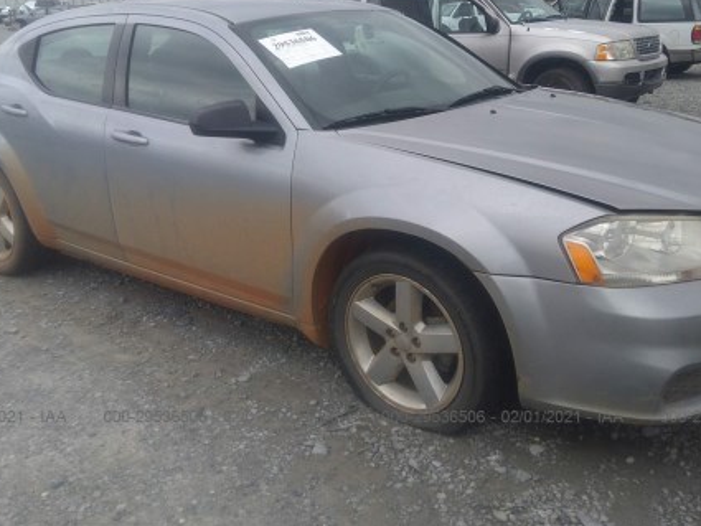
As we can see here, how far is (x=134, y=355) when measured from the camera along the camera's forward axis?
3756 millimetres

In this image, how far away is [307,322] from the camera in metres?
3.18

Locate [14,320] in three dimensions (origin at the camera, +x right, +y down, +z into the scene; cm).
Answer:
(-175, 30, 417)

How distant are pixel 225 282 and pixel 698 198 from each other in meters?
1.93

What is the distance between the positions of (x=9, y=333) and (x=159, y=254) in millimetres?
979

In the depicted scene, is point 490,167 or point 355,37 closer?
point 490,167

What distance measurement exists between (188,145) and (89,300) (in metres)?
1.43

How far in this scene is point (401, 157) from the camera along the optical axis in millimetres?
2826

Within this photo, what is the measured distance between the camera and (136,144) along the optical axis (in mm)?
3589

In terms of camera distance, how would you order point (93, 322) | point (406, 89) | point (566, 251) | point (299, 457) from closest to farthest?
1. point (566, 251)
2. point (299, 457)
3. point (406, 89)
4. point (93, 322)

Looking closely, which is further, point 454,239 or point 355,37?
point 355,37

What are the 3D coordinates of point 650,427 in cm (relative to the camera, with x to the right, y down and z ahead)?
(113, 62, 297)

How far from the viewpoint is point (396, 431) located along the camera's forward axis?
3018 mm

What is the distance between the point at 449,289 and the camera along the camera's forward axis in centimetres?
267

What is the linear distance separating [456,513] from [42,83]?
123 inches

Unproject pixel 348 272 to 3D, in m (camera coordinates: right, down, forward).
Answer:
(-0.01, 0.04, 2.99)

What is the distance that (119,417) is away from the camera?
3.23m

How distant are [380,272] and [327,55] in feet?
3.69

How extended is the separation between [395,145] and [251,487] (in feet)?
4.29

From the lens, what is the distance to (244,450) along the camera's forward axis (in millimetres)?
2962

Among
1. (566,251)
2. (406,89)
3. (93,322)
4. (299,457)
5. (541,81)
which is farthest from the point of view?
(541,81)

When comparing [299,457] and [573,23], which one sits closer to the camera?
[299,457]

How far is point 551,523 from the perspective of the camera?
2.53 metres
